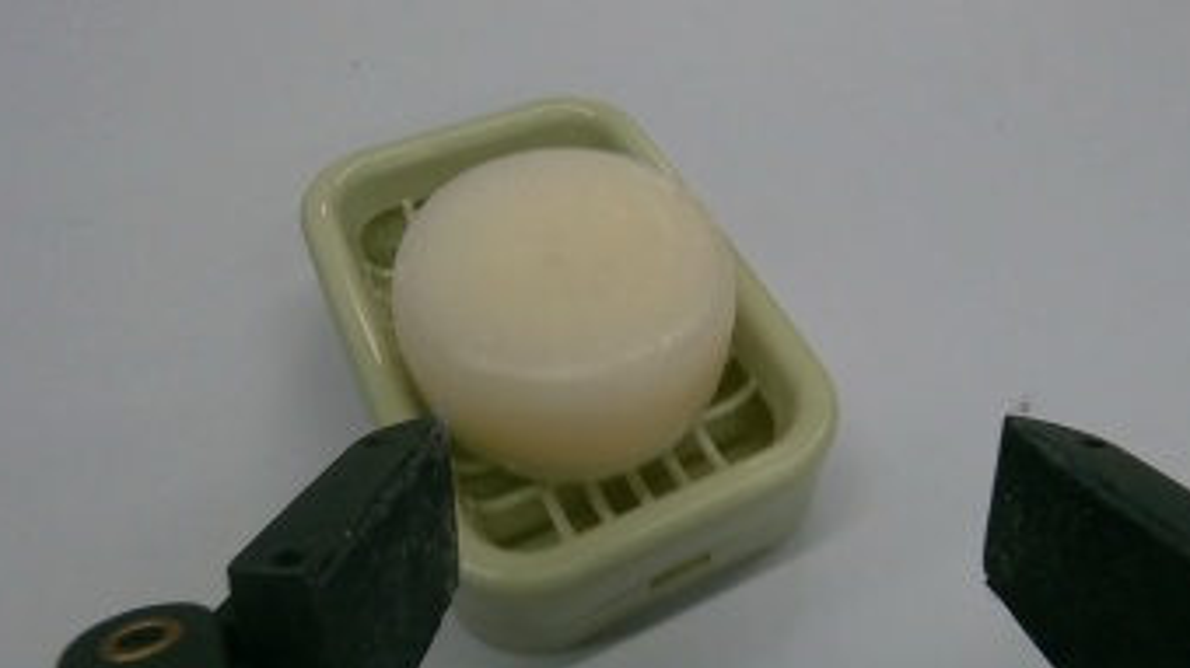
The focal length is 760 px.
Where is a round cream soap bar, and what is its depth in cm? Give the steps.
Position in the image: (565, 309)
Opposite edges: (422, 389), (718, 231)
Apparent size = √((718 − 422)² + (389 − 231)²) = 336 px
Real size ≈ 6.6 cm
Depth = focal length × real size ÷ apparent size = 760 × 6.6 ÷ 336 = 14.9 cm
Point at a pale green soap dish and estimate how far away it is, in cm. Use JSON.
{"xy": [771, 498], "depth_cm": 14.5}
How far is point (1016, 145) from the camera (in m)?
0.24
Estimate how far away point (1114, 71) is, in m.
0.27
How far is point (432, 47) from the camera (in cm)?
25.8
